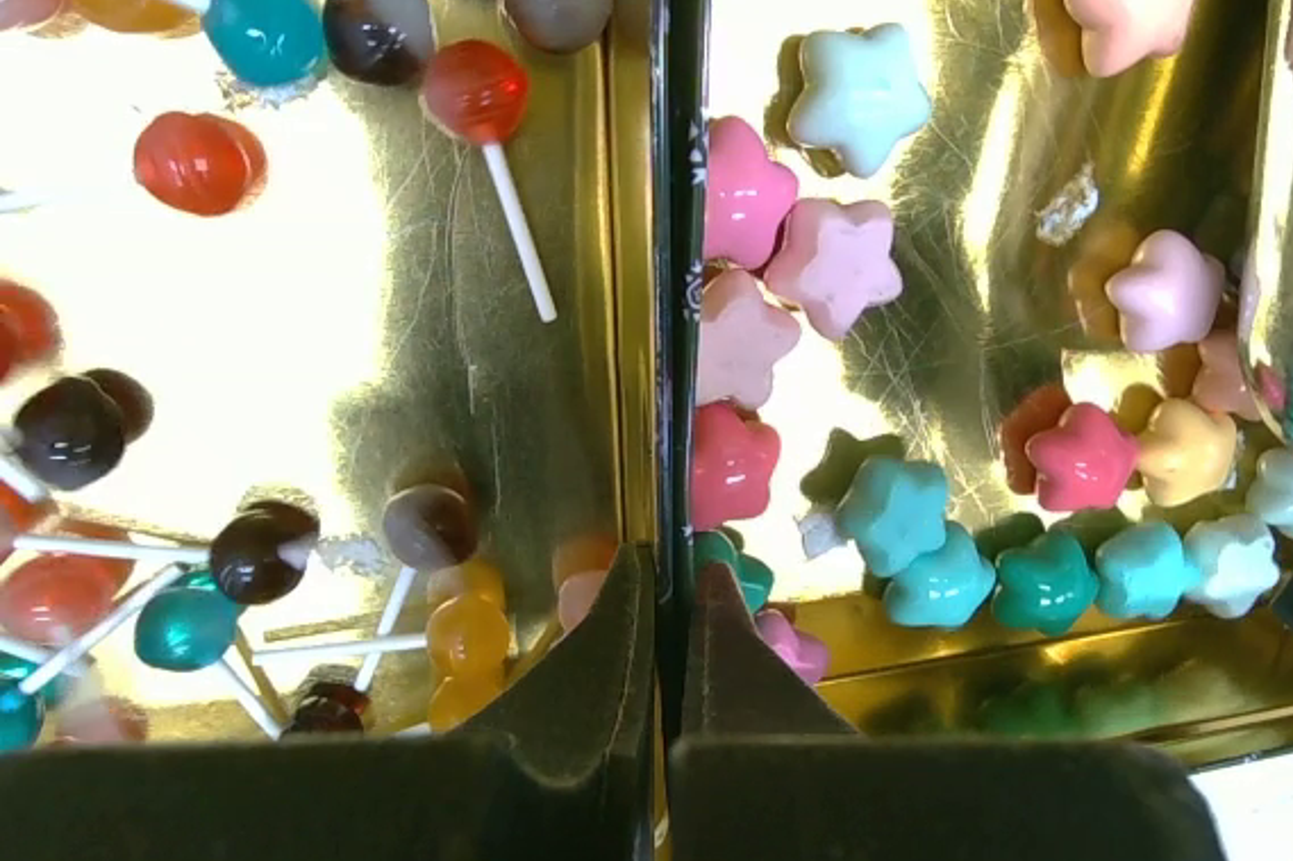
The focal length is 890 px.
How broad is the star at x=866, y=101, in centimetres? Digits only.
Answer:
2.3
Which is nearer to the camera, would you say: the gold tray at x=1003, y=312 or the star at x=866, y=101?
Answer:
star
How far do you reckon the star at x=866, y=101 is from the gold tray at x=1003, y=312, in centimetres? Digits only.
Answer:
5.2
